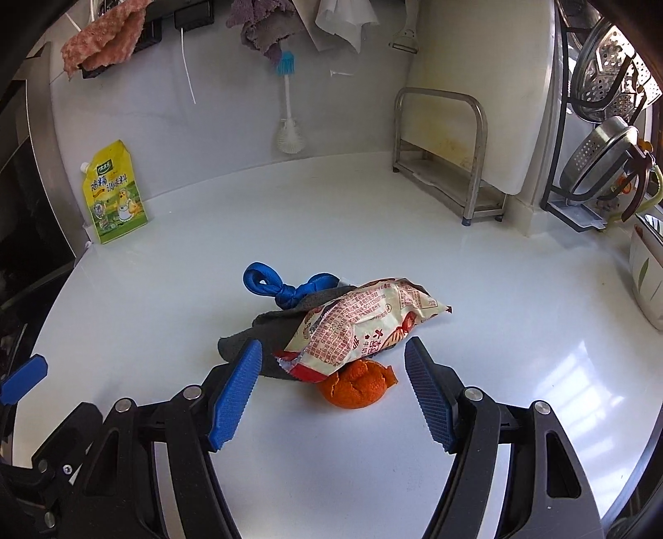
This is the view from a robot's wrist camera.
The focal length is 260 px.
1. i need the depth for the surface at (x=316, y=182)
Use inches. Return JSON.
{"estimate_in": 16.7}
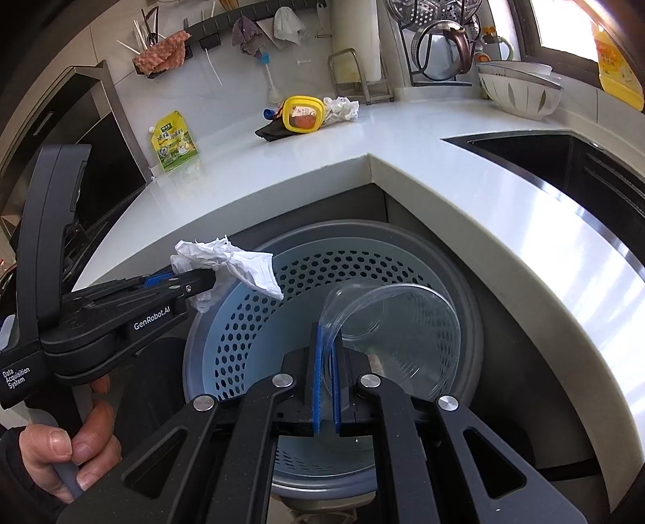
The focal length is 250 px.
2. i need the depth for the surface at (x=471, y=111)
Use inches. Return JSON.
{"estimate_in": 14.1}
